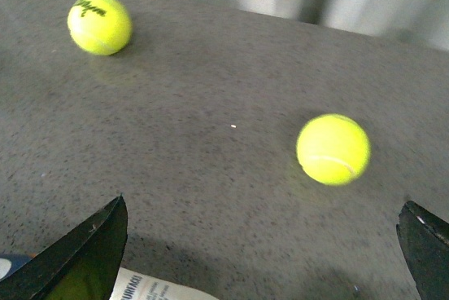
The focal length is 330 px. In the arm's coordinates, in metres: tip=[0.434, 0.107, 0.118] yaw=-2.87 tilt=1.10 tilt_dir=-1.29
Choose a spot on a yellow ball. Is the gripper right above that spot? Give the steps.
Yellow ball: at (99, 23)
Spot straight below the gripper: (239, 296)
Gap right in the picture ≈ -0.158 m
Gap up in the picture ≈ 0.263 m
Picture right, in the arm's axes = (cos(yaw), sin(yaw)) = (cos(-2.87), sin(-2.87)) = (-0.963, -0.268)
Picture up, in the arm's axes = (-sin(yaw), cos(yaw)) = (0.268, -0.963)
Move = gap right * picture right + gap up * picture up = -0.158 * (-0.963, -0.268) + 0.263 * (0.268, -0.963) = (0.223, -0.211) m
Goal = tip + move = (0.434, 0.107) + (0.223, -0.211) = (0.657, -0.104) m
Distance to move = sqrt(0.223^2 + (-0.211)^2) = 0.307 m
Lined up (within 0.02 m)? 0.307 >= 0.02, so no
